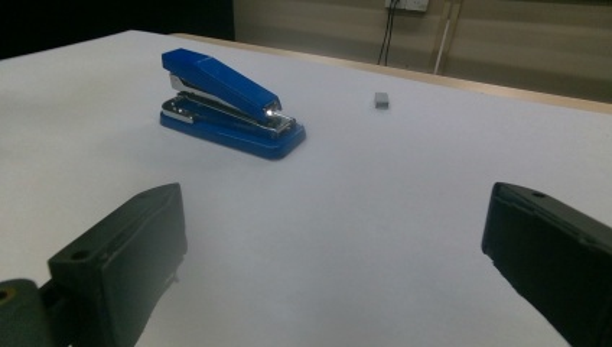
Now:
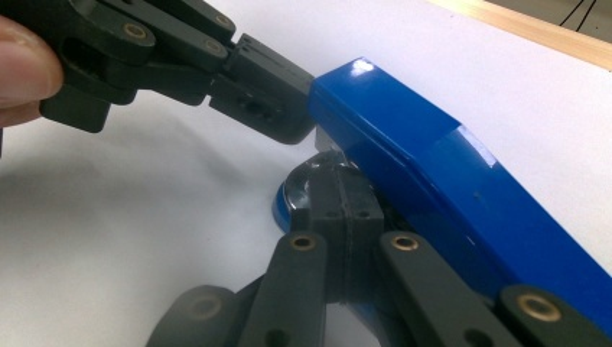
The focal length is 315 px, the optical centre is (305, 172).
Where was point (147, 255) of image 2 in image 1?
[99, 143]
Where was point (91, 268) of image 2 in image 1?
[72, 150]
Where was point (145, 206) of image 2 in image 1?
[93, 132]
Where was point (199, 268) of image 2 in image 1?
[126, 141]
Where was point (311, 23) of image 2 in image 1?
hidden
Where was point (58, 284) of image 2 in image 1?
[57, 156]
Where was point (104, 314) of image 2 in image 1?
[84, 158]
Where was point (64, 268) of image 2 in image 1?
[57, 153]
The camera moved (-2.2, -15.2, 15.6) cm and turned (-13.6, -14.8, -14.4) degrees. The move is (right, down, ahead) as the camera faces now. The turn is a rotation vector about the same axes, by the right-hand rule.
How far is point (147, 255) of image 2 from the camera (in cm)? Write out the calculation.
Same point in image 1: (99, 143)
Lens distortion: small
Corrected for the turn = (99, 143) rotated by (13.6, 14.8, 14.4) degrees = (212, 34)
Parallax in y = 34 − 255 = -221 px
Pixels from centre = 34 − 172 = -138 px
Depth = (focal length × move down − pixels from centre × move ahead) ÷ parallax = (315 × (-15.2) − (-138) × 15.6) ÷ (-221) = (-4788 − (-2152.8)) ÷ (-221) = -2635.2 ÷ (-221) = 11.9 cm
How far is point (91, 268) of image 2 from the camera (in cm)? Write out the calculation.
Same point in image 1: (72, 150)
Lens distortion: small
Corrected for the turn = (72, 150) rotated by (13.6, 14.8, 14.4) degrees = (189, 37)
Parallax in y = 37 − 268 = -231 px
Pixels from centre = 37 − 172 = -135 px
Depth = (focal length × move down − pixels from centre × move ahead) ÷ parallax = (315 × (-15.2) − (-135) × 15.6) ÷ (-231) = (-4788 − (-2106)) ÷ (-231) = -2682 ÷ (-231) = 11.6 cm
